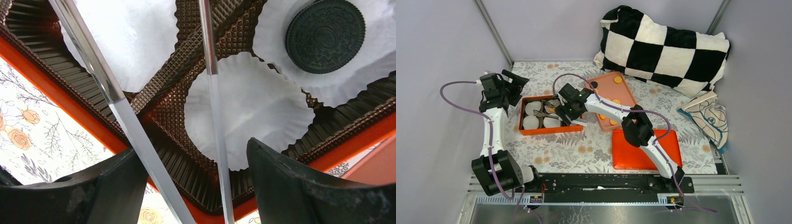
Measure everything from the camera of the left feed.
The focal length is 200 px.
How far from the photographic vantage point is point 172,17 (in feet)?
0.510

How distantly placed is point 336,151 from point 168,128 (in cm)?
12.7

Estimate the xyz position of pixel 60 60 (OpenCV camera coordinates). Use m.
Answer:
(-0.105, -0.040, 0.149)

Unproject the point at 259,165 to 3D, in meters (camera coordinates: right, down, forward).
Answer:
(0.034, 0.029, 0.114)

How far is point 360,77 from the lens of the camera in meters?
0.132

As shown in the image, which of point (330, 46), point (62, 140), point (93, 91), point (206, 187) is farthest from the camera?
point (62, 140)

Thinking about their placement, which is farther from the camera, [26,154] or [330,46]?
[26,154]

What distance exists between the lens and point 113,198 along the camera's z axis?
8.4cm

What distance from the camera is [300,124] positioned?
0.144m

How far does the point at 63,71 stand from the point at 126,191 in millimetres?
106

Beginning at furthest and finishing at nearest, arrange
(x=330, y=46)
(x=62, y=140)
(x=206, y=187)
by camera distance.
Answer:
(x=62, y=140) > (x=206, y=187) > (x=330, y=46)

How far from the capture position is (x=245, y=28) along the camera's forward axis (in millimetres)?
142

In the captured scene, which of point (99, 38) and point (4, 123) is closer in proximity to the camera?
point (99, 38)

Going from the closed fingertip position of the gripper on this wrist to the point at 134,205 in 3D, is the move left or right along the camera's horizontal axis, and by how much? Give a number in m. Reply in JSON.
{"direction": "left", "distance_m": 0.035}

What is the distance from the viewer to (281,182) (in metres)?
0.084

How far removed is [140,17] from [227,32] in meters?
0.071

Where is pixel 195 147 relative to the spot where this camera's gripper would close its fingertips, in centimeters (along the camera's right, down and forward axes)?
(-0.3, 1.2, 3.9)

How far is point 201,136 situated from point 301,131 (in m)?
0.082

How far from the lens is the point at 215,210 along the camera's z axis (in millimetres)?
160

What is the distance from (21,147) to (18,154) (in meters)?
0.014

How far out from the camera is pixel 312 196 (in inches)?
2.38

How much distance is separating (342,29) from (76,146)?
0.261 meters

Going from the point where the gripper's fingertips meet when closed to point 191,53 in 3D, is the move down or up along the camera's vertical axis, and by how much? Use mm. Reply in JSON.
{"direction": "up", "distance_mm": 55}

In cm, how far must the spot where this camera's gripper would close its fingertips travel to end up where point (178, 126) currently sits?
3.8

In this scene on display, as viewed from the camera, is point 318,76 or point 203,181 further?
point 203,181

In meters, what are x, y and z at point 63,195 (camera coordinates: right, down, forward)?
(-0.037, 0.022, 0.054)

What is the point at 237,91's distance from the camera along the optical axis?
16.6cm
